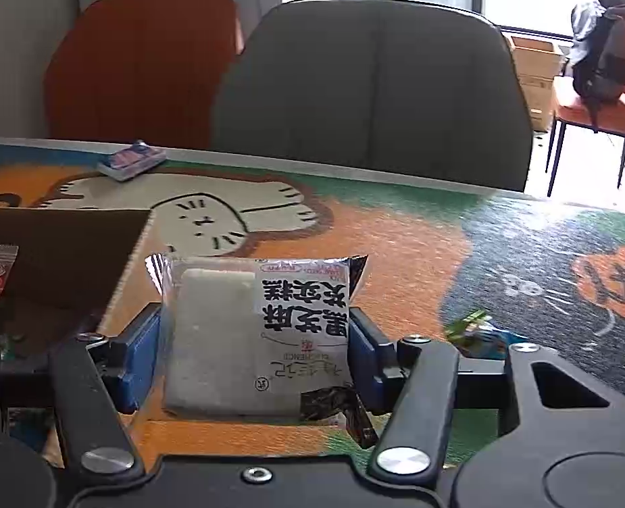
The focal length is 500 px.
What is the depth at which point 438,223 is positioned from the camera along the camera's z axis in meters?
0.490

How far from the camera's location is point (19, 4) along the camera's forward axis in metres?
0.868

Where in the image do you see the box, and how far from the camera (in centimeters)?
(67, 263), 34.5 centimeters

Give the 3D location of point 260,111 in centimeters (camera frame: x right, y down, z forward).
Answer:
(-7.5, -21.0, 72.0)

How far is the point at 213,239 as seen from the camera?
47.2cm

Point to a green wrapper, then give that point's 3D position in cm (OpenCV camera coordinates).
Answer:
[472,330], at (11.3, 5.5, 34.2)

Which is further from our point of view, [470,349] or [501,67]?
[501,67]

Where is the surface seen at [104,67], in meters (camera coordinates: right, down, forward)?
(-0.426, -0.381, 0.925)

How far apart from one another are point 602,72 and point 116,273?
1794 millimetres

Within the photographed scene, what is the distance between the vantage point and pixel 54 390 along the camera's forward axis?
0.075m

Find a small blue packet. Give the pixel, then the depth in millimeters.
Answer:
[131,159], 576 millimeters

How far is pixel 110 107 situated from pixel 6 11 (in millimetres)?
333

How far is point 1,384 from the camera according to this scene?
0.077m

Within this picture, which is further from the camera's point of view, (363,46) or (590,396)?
(363,46)

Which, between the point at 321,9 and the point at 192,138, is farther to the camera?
the point at 192,138

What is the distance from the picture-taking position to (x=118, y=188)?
0.549m

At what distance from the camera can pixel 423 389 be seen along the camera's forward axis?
0.275ft

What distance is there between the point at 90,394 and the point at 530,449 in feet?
0.219

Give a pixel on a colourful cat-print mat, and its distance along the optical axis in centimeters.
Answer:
[479,263], 44.0 centimeters

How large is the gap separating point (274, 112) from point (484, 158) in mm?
311

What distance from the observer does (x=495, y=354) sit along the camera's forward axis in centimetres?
32.9
